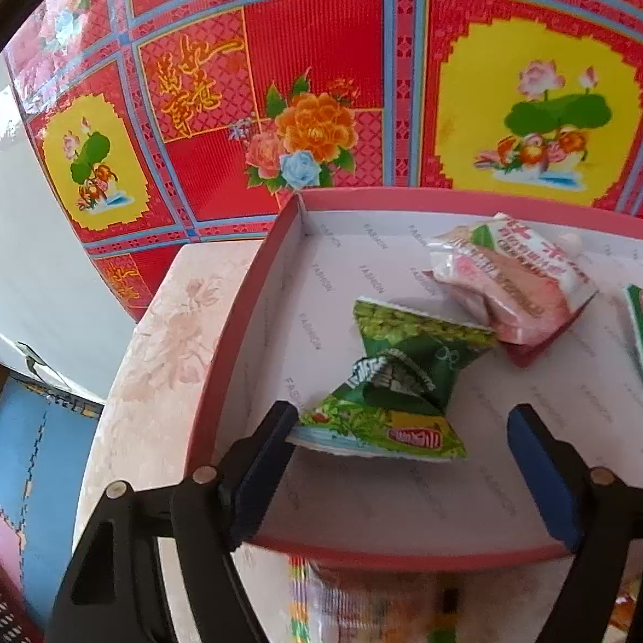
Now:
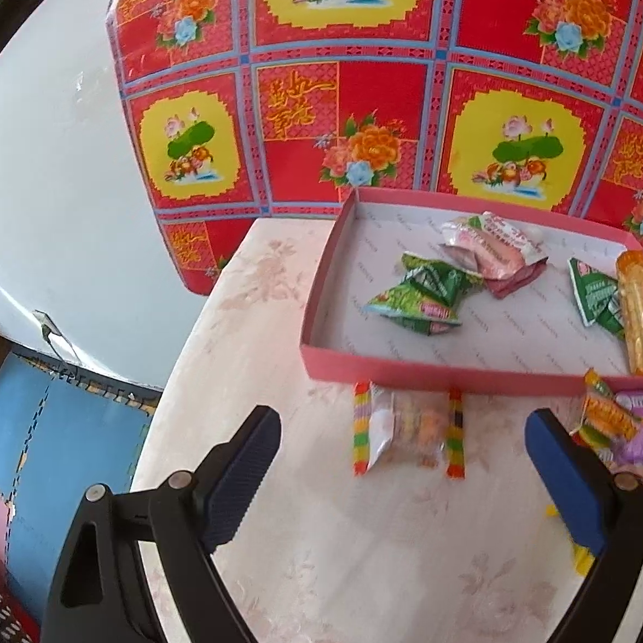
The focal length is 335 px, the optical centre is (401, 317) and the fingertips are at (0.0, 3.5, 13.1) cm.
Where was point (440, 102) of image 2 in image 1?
[411, 43]
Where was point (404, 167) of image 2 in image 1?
[366, 153]
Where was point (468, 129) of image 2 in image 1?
[462, 84]
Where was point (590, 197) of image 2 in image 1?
out of view
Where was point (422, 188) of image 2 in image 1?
[398, 182]
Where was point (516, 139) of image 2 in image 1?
[541, 99]
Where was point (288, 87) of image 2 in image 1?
[179, 62]
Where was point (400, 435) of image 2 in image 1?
[351, 641]
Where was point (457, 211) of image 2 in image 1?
[454, 214]
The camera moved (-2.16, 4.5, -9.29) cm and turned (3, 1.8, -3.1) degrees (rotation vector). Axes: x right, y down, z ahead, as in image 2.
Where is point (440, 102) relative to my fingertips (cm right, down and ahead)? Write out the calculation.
Same point in image 1: (411, 43)
Lens distortion: too large to triangulate
Estimated depth: about 21.1 cm
Right of the camera: about 2.9 cm
Down from the camera: about -16.0 cm
From the fingertips = (right, down, depth) - fingertips = (2.9, -16.0, 21.1) - (0.0, 3.5, 13.1) = (2.9, -19.5, 8.0) cm
Between the fingers? no
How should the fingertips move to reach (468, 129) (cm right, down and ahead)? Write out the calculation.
Same point in image 1: (462, 84)
Lens distortion: too large to triangulate
Estimated depth: about 22.7 cm
Right of the camera: about 5.2 cm
Down from the camera: about -14.6 cm
From the fingertips = (right, down, depth) - fingertips = (5.2, -14.6, 22.7) - (0.0, 3.5, 13.1) = (5.2, -18.1, 9.6) cm
Between the fingers? no
